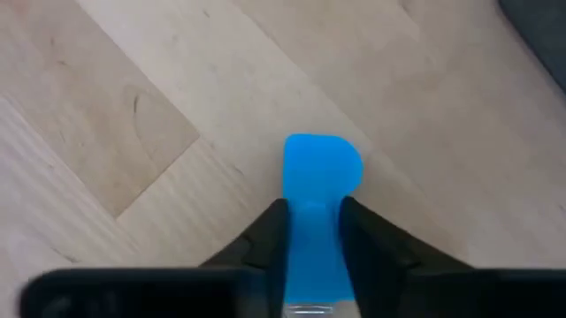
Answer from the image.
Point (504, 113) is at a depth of 11.8cm.
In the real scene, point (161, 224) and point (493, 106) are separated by 14.5cm, point to point.
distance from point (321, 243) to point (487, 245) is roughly 7.6cm
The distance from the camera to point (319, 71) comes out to 11.4cm.
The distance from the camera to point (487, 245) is 12.0cm.
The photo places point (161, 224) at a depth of 11.4cm.
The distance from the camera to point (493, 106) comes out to 11.8cm.
